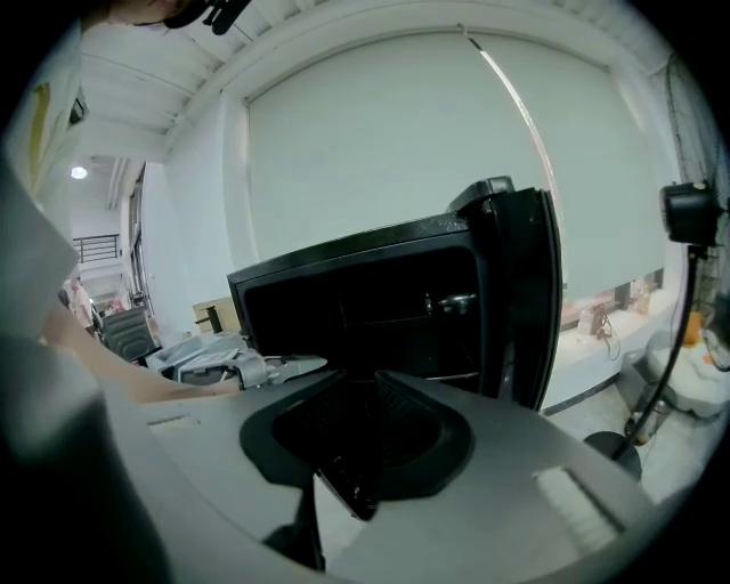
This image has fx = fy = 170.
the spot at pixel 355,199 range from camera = 76.0 centimetres
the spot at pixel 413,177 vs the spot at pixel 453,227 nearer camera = the spot at pixel 453,227
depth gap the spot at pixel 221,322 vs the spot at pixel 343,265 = 69.0 centimetres
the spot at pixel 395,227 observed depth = 15.7 centimetres
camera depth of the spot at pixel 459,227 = 14.2 centimetres
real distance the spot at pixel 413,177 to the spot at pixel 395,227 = 71.1 centimetres
